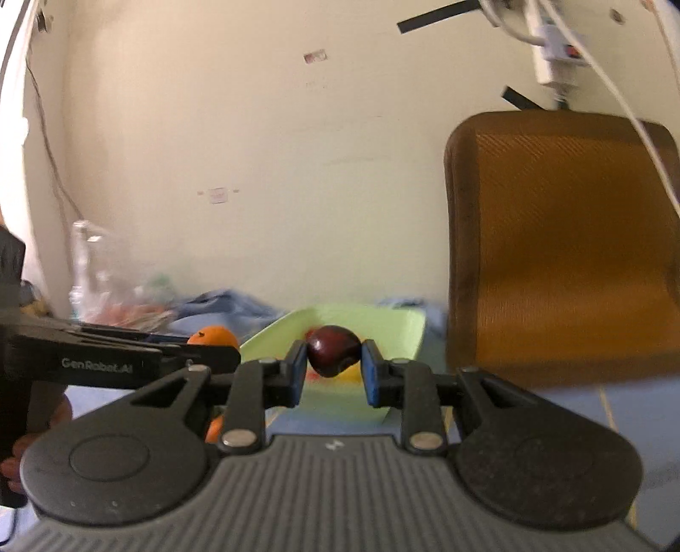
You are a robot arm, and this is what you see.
Report the depth difference of the green bowl near column 382, row 322 with respect to the dark red plum near column 333, row 356. Answer in a sentence.
The green bowl near column 382, row 322 is farther by 23.7 centimeters.
Report the depth difference of the surface at column 151, row 307 with respect to the brown cushion near column 561, row 237. Answer in a sentence.
The surface at column 151, row 307 is farther by 19.5 centimeters.
Report the depth difference of the surface at column 338, row 280 with respect to the surface at column 515, row 225. Answer in a sentence.
The surface at column 338, row 280 is farther by 13.4 centimeters.
